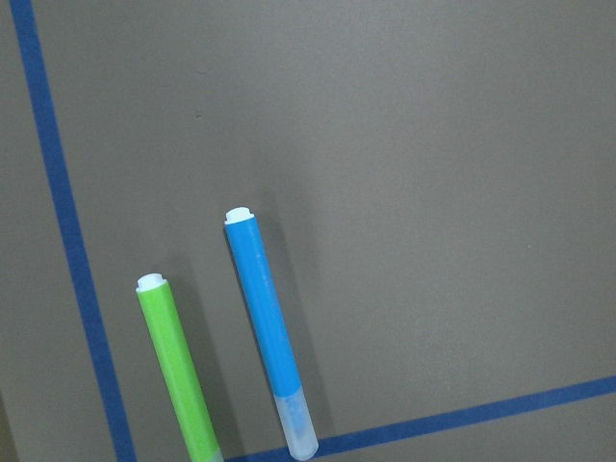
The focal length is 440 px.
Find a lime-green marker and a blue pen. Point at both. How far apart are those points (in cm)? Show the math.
Lime-green marker: at (155, 295), depth ≈ 21.7 cm
Blue pen: at (243, 233), depth ≈ 21.8 cm
Gap in the image plane ≈ 5.2 cm
Depth gap = 21.8 − 21.7 = 0.1 cm
Total distance = √(gap in the image plane² + depth gap²) = √(5.2² + 0.1²) = 5.2 cm
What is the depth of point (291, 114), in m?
0.230
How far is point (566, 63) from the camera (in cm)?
23.9
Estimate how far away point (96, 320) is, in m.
0.229
